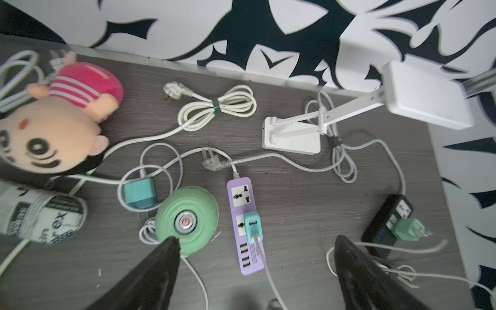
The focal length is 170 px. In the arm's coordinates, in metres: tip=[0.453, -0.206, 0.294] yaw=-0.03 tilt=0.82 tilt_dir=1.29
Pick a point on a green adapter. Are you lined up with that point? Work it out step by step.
Green adapter: at (407, 229)
Spot straight below the gripper: (216, 220)
Gap right in the image ≈ 0.396 m
Gap up in the image ≈ -0.019 m
Image right, in the arm's axes = (cos(yaw), sin(yaw)) = (cos(-0.03), sin(-0.03)) = (1.000, -0.030)
Image up, in the arm's axes = (-sin(yaw), cos(yaw)) = (0.030, 1.000)
Move = gap right · image right + gap up · image up = 0.396 · (1.000, -0.030) + (-0.019) · (0.030, 1.000) = (0.395, -0.031) m
Goal = tip + move = (0.453, -0.206) + (0.395, -0.031) = (0.848, -0.237) m
Length of the move = √(0.395² + (-0.031)²) = 0.396 m
Lined up (within 0.02 m)? 0.396 ≥ 0.02, so no
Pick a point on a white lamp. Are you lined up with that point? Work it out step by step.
White lamp: at (292, 133)
Spot straight below the gripper: (216, 220)
Gap right in the image ≈ 0.140 m
Gap up in the image ≈ 0.161 m
Image right, in the arm's axes = (cos(yaw), sin(yaw)) = (cos(-0.03), sin(-0.03)) = (1.000, -0.030)
Image up, in the arm's axes = (-sin(yaw), cos(yaw)) = (0.030, 1.000)
Move = gap right · image right + gap up · image up = 0.140 · (1.000, -0.030) + 0.161 · (0.030, 1.000) = (0.145, 0.157) m
Goal = tip + move = (0.453, -0.206) + (0.145, 0.157) = (0.598, -0.049) m
Length of the move = √(0.145² + 0.157²) = 0.214 m
Lined up (within 0.02 m)? 0.214 ≥ 0.02, so no
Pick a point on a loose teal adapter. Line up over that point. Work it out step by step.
Loose teal adapter: at (139, 192)
Spot straight below the gripper: (216, 220)
Gap right in the image ≈ -0.137 m
Gap up in the image ≈ 0.045 m
Image right, in the arm's axes = (cos(yaw), sin(yaw)) = (cos(-0.03), sin(-0.03)) = (1.000, -0.030)
Image up, in the arm's axes = (-sin(yaw), cos(yaw)) = (0.030, 1.000)
Move = gap right · image right + gap up · image up = -0.137 · (1.000, -0.030) + 0.045 · (0.030, 1.000) = (-0.136, 0.049) m
Goal = tip + move = (0.453, -0.206) + (-0.136, 0.049) = (0.317, -0.157) m
Length of the move = √((-0.136)² + 0.049²) = 0.145 m
Lined up already (within 0.02 m)? 0.145 ≥ 0.02, so no
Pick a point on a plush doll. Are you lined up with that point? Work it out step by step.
Plush doll: at (54, 125)
Spot straight below the gripper: (216, 220)
Gap right in the image ≈ -0.236 m
Gap up in the image ≈ 0.121 m
Image right, in the arm's axes = (cos(yaw), sin(yaw)) = (cos(-0.03), sin(-0.03)) = (1.000, -0.030)
Image up, in the arm's axes = (-sin(yaw), cos(yaw)) = (0.030, 1.000)
Move = gap right · image right + gap up · image up = -0.236 · (1.000, -0.030) + 0.121 · (0.030, 1.000) = (-0.232, 0.128) m
Goal = tip + move = (0.453, -0.206) + (-0.232, 0.128) = (0.221, -0.078) m
Length of the move = √((-0.232)² + 0.128²) = 0.265 m
Lined up (within 0.02 m)? 0.265 ≥ 0.02, so no
